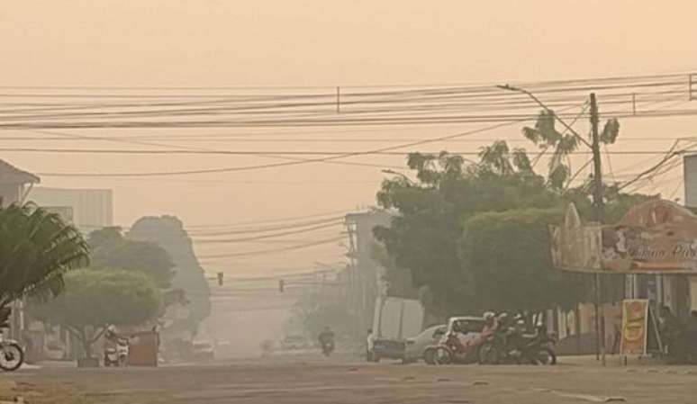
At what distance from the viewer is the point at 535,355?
52188 mm

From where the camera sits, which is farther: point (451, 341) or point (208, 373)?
point (451, 341)

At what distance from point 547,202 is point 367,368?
32911 millimetres

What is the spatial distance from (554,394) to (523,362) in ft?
76.6

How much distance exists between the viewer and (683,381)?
3300cm

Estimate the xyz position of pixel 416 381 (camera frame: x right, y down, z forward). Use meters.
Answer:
(1.41, 3.74, 34.75)

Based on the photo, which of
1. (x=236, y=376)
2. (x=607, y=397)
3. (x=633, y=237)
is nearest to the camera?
(x=607, y=397)

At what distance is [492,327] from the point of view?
54.3m

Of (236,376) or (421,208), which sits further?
(421,208)

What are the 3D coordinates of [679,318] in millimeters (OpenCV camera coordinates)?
(10850, 3809, 54812)

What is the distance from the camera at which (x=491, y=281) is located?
6931 centimetres

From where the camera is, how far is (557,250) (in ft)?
183

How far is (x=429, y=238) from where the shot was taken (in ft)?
255

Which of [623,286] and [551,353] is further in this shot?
[623,286]

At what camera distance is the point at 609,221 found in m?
75.2

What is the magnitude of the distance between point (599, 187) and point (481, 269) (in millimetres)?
15887

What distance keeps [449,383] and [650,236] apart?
18.9m

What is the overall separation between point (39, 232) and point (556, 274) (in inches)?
1251

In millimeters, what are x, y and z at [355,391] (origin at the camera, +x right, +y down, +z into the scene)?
(123, 3452, 30375)

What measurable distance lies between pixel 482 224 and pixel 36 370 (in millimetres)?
22944

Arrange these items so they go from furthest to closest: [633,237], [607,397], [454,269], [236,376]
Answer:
[454,269] → [633,237] → [236,376] → [607,397]

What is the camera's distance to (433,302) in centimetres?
7956

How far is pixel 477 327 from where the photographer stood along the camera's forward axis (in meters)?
56.7
